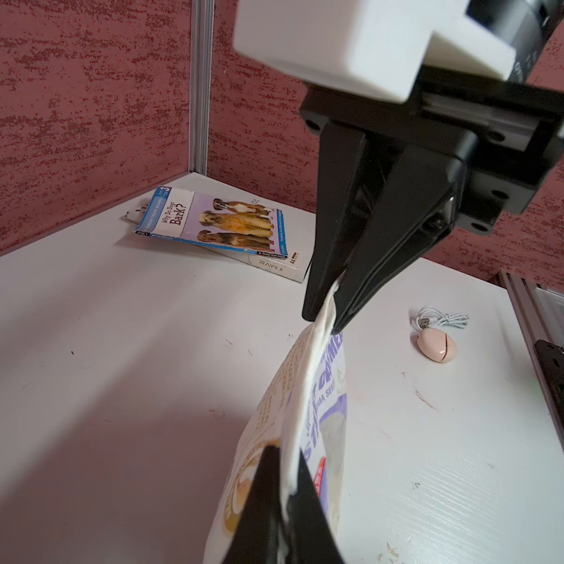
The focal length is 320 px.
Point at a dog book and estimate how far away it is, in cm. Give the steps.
Pixel: (186, 216)
Edge pixels: (147, 208), (285, 235)
Apparent size = sqrt((285 - 147)^2 + (235 - 208)^2) = 141 px
Actual size: about 22.7 cm
Distance from the camera = focal length * actual size / apparent size = 320 * 22.7 / 141 = 51.5 cm
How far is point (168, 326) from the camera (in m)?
0.375
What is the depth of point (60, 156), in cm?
47.8
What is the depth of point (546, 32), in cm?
12.8
